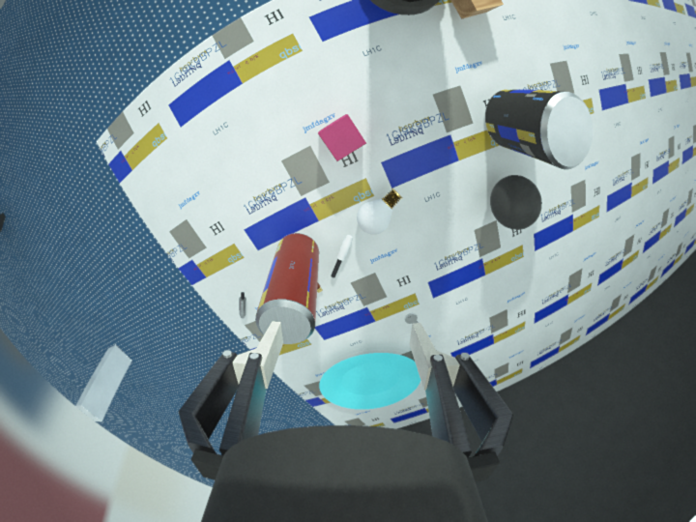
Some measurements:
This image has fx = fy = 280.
how far between the block @ [341, 137] and the key @ [411, 318]
(in cm) Leave out the unit.
28.2
Who's closer to the camera, the key @ [411, 318] or the ball @ [515, 202]?
ball
Please estimate how far the can @ [291, 289] lies from the bulb @ [377, 213]. (in cm) Leave out the unit.
12.2
The ball @ [515, 202] and the plug @ [342, 254]: distance? (in cm) Leave out the unit.
21.2
Of the two, the bulb @ [377, 213] and the block @ [341, 137], which is closest to the camera?
block
What's the range from the camera to the plug @ [342, 254]? (in cm) Leave out the unit.
34.0
From where this photo was taken, how far away is pixel [575, 268]? (in cm) Leave out the unit.
39.4
